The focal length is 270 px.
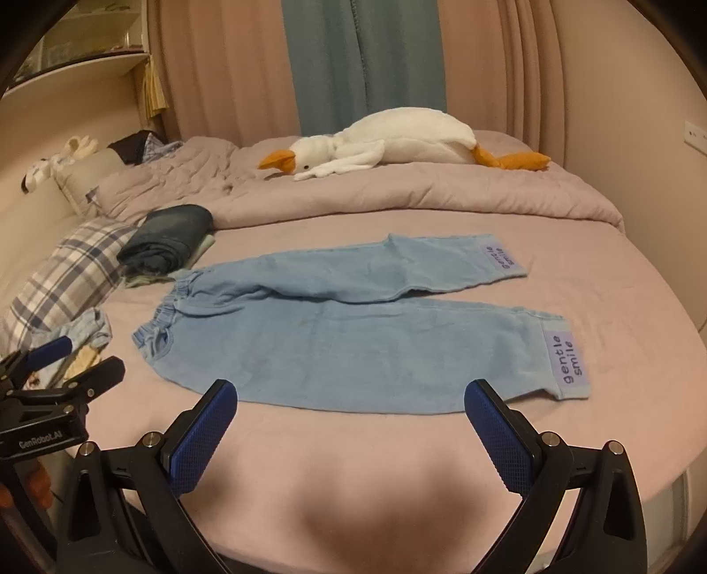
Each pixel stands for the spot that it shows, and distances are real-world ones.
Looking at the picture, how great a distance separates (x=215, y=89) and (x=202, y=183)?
72.8cm

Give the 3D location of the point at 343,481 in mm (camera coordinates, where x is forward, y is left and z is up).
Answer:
(213, 10, -168)

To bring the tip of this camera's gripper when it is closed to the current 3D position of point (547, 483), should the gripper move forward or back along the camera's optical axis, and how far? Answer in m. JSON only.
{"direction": "back", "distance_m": 0.085}

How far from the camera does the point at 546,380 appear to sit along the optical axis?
9.92 inches

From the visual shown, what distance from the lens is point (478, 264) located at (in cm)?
42.0

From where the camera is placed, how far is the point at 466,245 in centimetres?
47.2

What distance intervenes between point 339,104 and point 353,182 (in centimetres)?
83.1

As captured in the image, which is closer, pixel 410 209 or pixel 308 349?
pixel 308 349

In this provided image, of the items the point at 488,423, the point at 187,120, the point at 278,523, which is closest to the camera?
the point at 488,423

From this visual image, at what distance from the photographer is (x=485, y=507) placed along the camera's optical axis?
0.562ft

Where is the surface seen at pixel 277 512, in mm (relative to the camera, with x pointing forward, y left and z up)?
(189, 71, -197)

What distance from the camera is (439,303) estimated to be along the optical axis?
365 millimetres

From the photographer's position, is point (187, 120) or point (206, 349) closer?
point (206, 349)

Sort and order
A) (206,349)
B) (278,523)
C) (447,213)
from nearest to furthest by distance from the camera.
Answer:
1. (278,523)
2. (206,349)
3. (447,213)

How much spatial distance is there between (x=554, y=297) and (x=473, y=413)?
366 mm

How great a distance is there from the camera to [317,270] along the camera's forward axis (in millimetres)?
437

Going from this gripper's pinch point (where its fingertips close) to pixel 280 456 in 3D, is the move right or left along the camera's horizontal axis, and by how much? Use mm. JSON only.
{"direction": "left", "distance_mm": 75}

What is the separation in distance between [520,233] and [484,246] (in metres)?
0.12

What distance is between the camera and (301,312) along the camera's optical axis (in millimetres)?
378

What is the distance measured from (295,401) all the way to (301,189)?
1.716ft

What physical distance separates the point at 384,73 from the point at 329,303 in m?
1.23

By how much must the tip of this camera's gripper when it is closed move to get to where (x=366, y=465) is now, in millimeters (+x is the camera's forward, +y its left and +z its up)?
(95, -11, -119)

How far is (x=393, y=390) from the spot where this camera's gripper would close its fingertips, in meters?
0.17

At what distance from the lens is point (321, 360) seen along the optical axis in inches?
12.57

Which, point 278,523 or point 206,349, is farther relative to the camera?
point 206,349

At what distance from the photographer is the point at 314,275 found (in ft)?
1.39

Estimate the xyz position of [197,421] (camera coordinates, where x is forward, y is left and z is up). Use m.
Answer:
(0.074, 0.053, -0.041)
